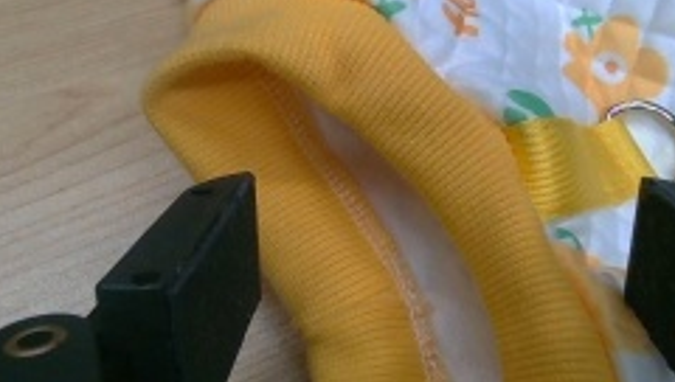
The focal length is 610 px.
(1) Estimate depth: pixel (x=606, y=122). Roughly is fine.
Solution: 0.14 m
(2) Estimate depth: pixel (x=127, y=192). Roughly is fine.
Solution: 0.14 m
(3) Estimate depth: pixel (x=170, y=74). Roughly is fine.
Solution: 0.12 m
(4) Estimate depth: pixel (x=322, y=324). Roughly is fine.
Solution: 0.11 m
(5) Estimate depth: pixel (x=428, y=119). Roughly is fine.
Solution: 0.11 m
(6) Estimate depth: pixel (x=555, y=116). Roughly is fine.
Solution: 0.12 m
